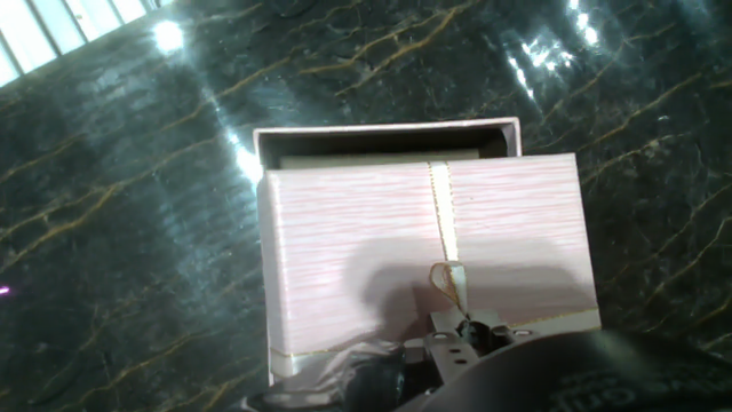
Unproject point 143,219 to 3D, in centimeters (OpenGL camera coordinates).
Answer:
(-14.9, -0.6, -33.6)

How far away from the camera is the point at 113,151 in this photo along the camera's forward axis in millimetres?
336

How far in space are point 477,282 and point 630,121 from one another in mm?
250

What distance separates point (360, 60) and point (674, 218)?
0.248m

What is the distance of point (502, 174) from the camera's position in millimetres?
196

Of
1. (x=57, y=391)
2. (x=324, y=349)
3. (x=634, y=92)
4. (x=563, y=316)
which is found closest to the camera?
(x=324, y=349)

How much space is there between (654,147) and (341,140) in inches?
9.03

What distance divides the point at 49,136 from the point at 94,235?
6.9 cm

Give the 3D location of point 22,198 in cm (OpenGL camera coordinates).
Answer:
(-22.3, 0.7, -32.9)

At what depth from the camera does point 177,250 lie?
337 millimetres

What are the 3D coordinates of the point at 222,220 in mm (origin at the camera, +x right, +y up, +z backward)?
(-99, -7, -341)

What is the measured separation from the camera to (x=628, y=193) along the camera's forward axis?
368 mm

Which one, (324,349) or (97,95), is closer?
(324,349)

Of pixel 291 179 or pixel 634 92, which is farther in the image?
pixel 634 92

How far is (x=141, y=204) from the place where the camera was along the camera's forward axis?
336mm

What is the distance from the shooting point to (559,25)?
369 millimetres

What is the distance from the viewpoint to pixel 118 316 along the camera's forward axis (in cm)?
33.2

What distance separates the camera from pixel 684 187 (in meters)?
0.372

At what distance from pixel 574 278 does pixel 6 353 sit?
33.8 centimetres

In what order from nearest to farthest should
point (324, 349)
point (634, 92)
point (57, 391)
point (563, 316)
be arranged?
point (324, 349) < point (563, 316) < point (57, 391) < point (634, 92)

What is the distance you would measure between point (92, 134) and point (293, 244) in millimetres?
232

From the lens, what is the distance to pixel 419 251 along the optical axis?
7.27 inches

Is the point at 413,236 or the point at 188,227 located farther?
the point at 188,227
